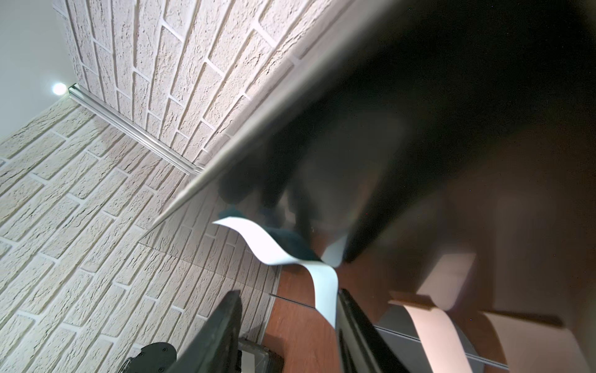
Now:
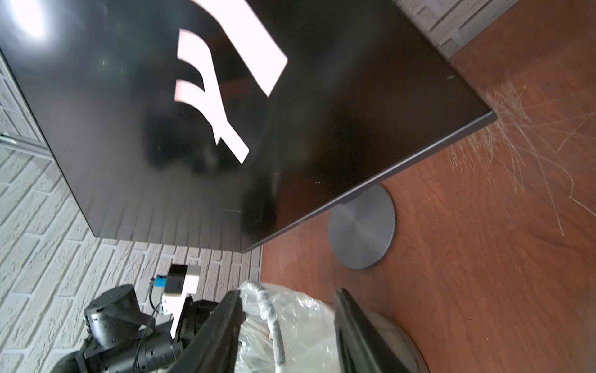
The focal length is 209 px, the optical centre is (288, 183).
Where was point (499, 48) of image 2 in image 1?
out of view
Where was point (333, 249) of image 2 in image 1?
hidden
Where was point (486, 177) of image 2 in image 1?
out of view
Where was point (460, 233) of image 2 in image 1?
out of view
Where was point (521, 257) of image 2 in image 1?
out of view
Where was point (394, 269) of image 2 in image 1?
out of view
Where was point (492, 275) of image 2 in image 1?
out of view
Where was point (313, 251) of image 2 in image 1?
hidden
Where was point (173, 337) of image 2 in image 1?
out of view
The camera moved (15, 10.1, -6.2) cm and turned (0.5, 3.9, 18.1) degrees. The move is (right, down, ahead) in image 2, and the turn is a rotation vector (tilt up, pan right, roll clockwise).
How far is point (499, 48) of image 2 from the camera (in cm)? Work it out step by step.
In image 1: out of view, so can't triangulate
Depth ≈ 34.3 cm
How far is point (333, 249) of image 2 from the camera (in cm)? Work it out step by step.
In image 1: hidden, so can't triangulate
Depth ≈ 53.9 cm
